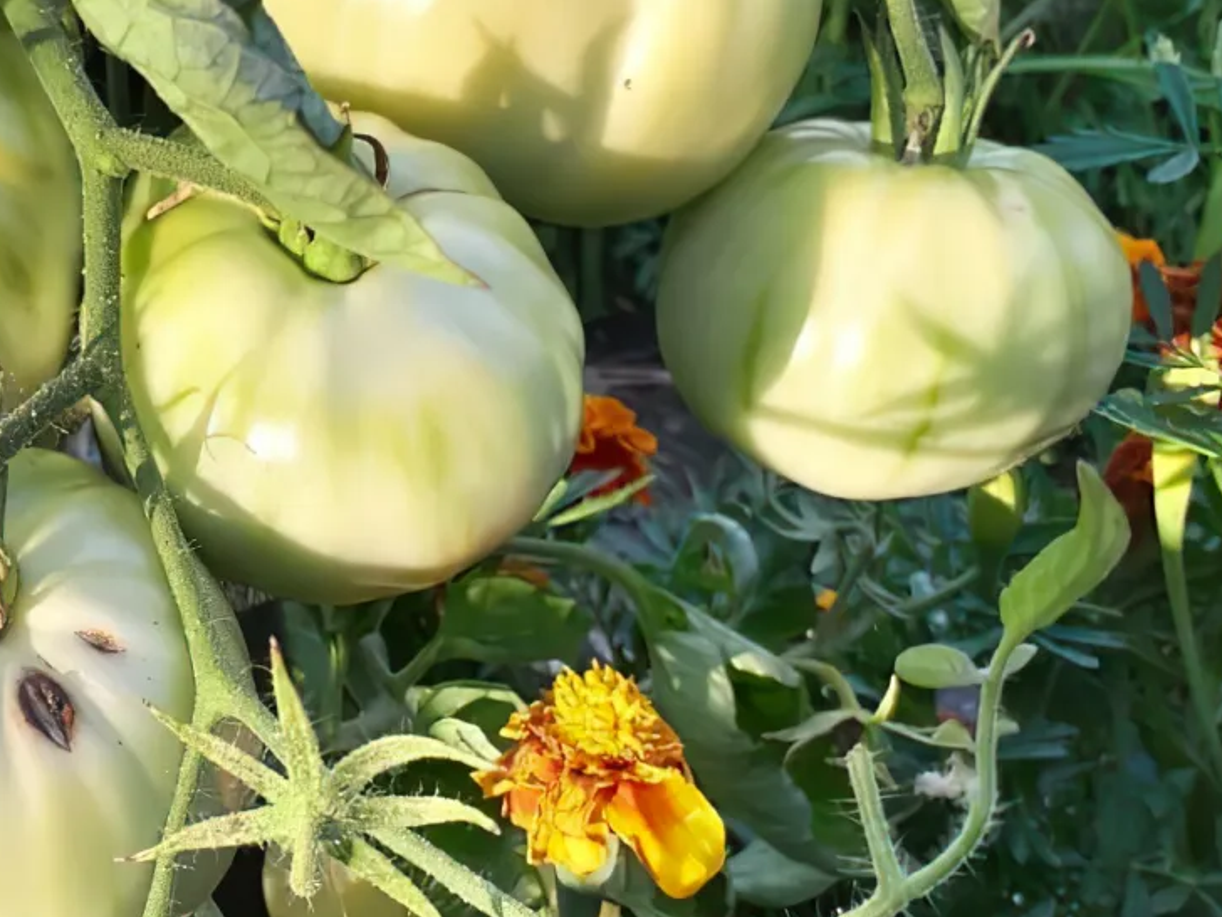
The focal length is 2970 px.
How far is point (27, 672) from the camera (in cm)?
40.0
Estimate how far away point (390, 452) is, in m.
0.398
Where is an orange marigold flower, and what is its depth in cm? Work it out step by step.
Location: (605, 783)
Edge pixels: (517, 712), (714, 870)
Apparent size = sqrt((714 - 517)^2 + (870 - 712)^2) = 253 px
Actual size: about 3.7 cm
Distance = focal length * actual size / apparent size = 2970 * 3.7 / 253 = 43.4 cm
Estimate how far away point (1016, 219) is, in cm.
44.7
